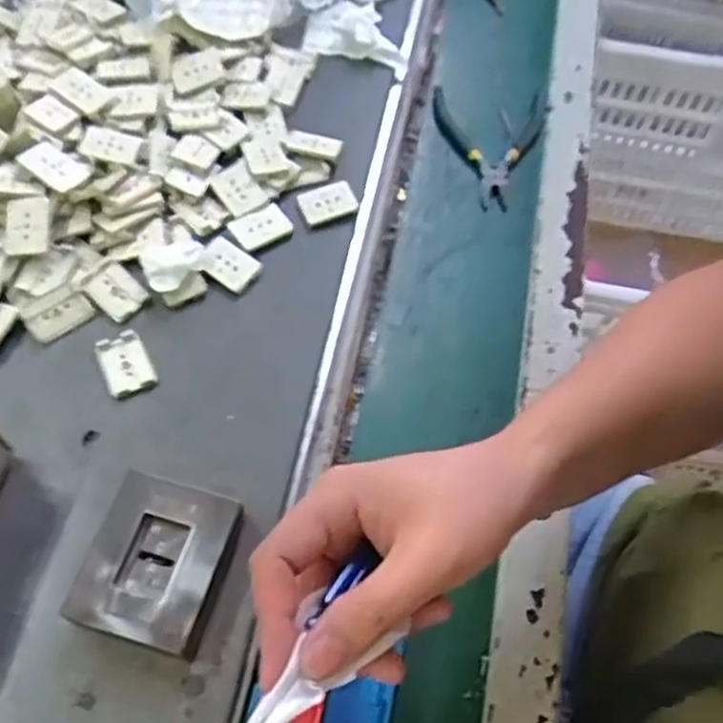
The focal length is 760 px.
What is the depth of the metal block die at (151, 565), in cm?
39.5
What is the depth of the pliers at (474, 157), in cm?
60.8
